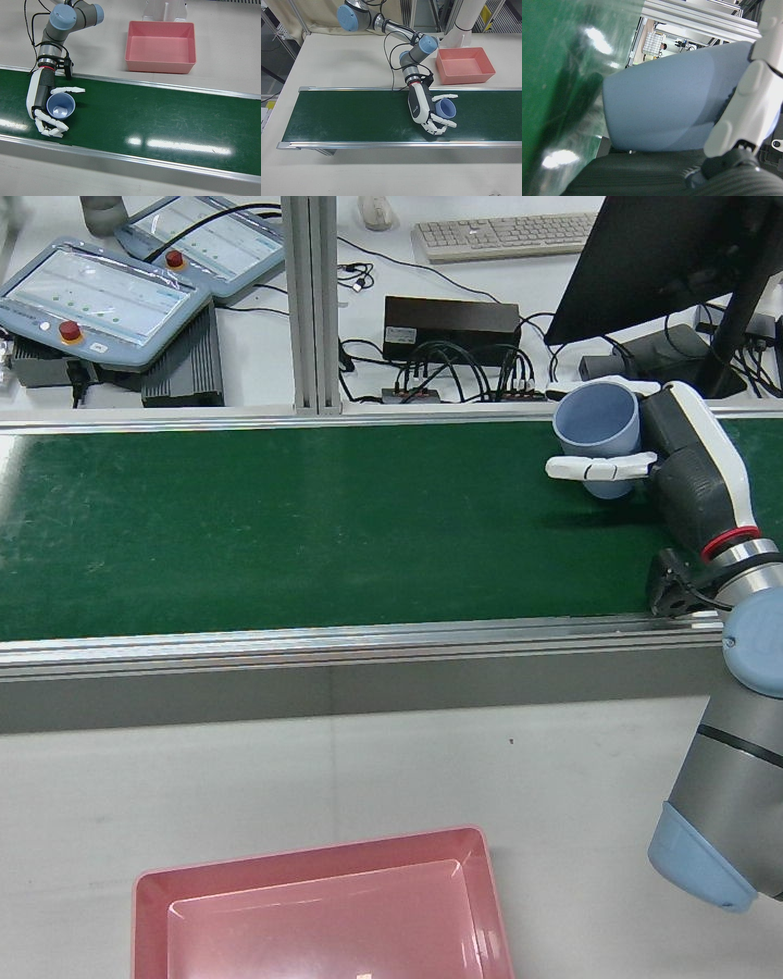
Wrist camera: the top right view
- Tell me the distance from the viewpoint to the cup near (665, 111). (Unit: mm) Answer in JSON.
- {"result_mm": 95}
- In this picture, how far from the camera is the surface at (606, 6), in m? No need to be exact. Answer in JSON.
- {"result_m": 0.12}
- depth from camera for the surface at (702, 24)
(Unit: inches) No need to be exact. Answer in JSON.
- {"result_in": 19}
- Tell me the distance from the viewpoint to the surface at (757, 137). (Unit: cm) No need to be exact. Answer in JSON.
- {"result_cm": 7}
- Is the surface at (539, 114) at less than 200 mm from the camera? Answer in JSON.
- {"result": true}
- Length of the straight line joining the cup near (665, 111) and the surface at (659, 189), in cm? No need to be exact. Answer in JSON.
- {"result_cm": 4}
